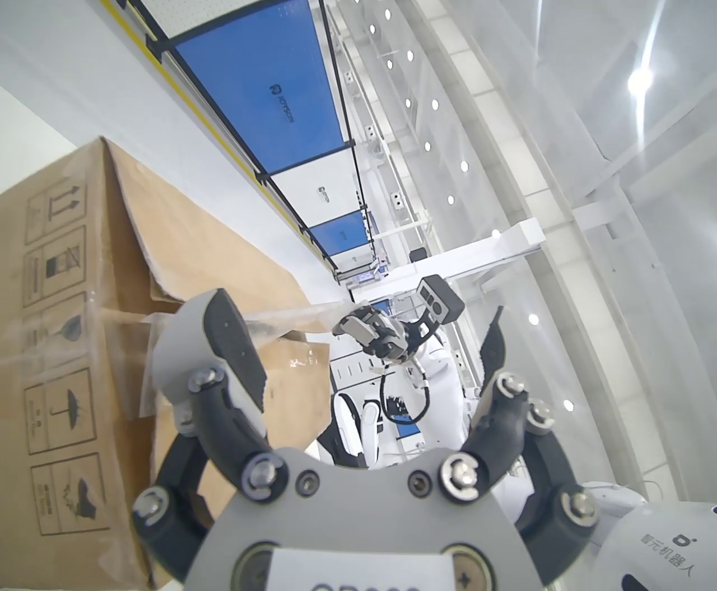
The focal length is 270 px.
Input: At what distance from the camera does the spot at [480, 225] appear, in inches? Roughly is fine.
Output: 308 inches
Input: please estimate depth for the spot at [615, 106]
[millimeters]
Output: 4602 millimeters
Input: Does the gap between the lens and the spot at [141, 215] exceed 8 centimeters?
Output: yes
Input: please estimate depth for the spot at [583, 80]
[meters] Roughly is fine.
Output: 4.95 meters
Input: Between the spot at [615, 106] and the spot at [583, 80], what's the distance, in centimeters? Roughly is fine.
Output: 90 centimeters
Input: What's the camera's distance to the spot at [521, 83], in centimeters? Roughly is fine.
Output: 617 centimeters
